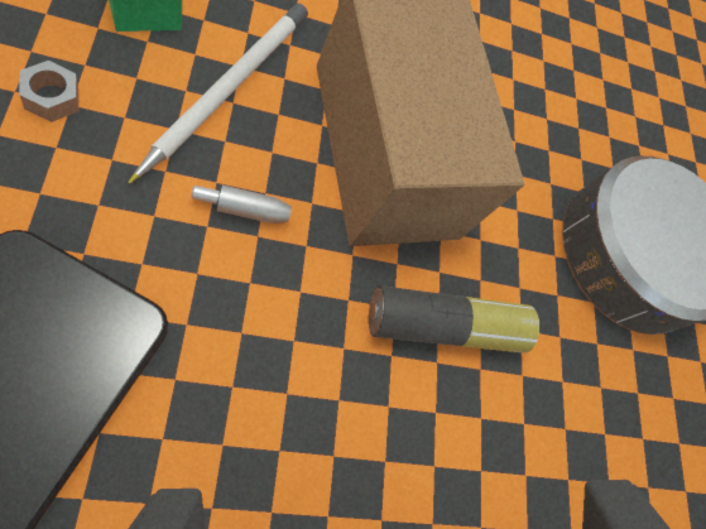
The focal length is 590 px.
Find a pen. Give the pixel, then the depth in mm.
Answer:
(220,91), 255 mm

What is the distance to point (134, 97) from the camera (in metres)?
0.250

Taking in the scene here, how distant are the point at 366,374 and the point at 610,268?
0.120 m

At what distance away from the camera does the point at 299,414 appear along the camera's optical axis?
0.226m

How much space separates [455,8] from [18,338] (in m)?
0.209

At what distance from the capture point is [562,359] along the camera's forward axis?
268 mm

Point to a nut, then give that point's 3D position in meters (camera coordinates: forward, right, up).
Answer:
(48,78), at (0.237, -0.122, 0.075)

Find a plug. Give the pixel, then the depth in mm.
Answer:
(245, 203), 237 mm

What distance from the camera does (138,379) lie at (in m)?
0.214

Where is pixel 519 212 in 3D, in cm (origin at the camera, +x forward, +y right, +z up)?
(29.0, 8.4, 2.6)

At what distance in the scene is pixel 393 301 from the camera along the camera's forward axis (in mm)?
230

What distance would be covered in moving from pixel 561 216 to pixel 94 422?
230 millimetres

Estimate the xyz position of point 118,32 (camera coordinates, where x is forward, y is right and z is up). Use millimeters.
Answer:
(259, -103, 103)

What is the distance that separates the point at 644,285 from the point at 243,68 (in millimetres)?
203

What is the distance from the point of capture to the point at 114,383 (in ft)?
0.668

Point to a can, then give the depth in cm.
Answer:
[653,246], 26.1 cm

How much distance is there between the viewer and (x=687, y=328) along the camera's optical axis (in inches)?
11.66

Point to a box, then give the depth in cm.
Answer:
[413,115], 21.7 cm

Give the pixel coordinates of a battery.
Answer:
(452, 320)

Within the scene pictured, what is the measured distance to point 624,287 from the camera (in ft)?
0.845
